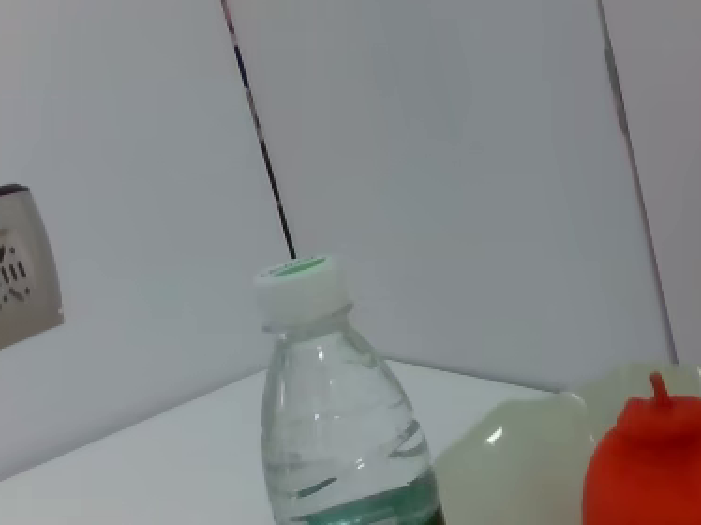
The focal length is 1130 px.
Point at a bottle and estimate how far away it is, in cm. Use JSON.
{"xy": [347, 464], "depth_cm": 38.9}
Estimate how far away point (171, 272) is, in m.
0.909
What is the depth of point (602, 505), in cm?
47.3
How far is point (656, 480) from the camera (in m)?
0.461
